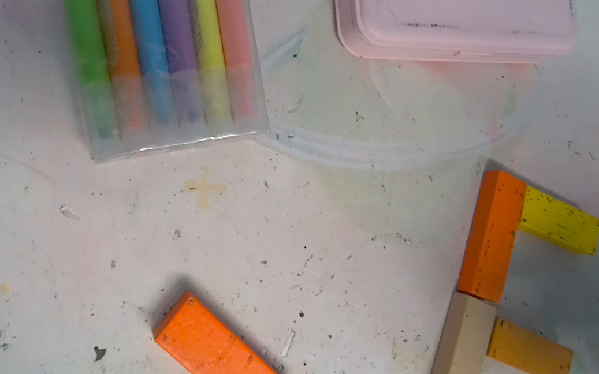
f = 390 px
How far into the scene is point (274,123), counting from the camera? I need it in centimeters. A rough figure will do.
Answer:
About 24 cm.
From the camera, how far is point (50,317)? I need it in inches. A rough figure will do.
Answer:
About 7 in.
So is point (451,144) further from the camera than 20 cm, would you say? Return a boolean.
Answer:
True
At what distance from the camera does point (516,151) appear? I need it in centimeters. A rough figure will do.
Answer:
About 33 cm.
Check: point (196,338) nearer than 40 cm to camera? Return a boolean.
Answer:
True
